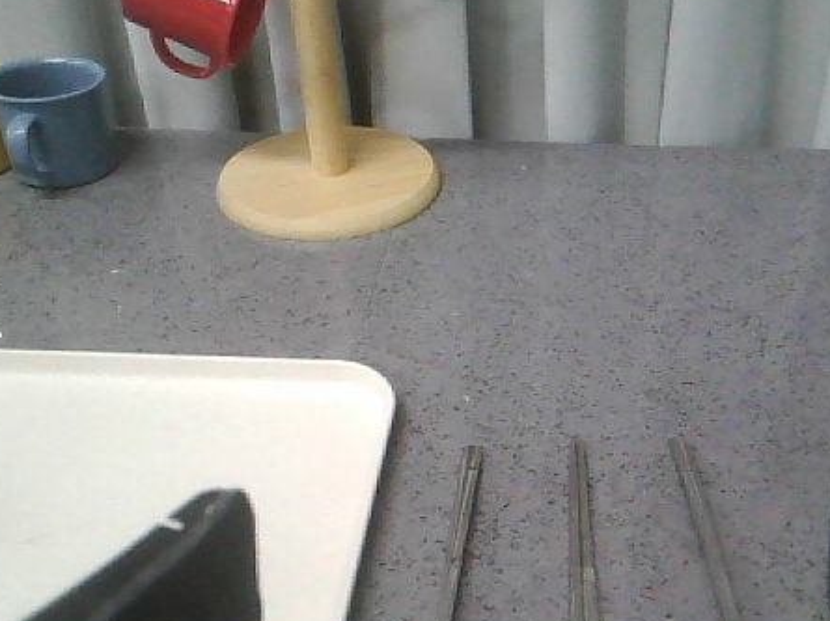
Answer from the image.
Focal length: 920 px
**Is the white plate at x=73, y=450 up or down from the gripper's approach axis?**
down

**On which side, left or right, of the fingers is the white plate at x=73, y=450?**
left

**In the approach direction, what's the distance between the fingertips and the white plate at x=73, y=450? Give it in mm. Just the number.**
269

